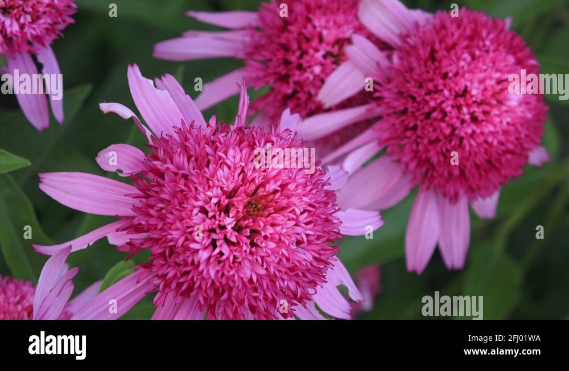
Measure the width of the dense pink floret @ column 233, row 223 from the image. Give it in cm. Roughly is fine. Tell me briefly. Looks like 5 centimetres.
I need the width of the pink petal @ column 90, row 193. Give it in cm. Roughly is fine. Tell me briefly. My estimate is 1 centimetre.
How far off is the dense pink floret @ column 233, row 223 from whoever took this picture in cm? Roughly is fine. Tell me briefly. Close to 23 centimetres.
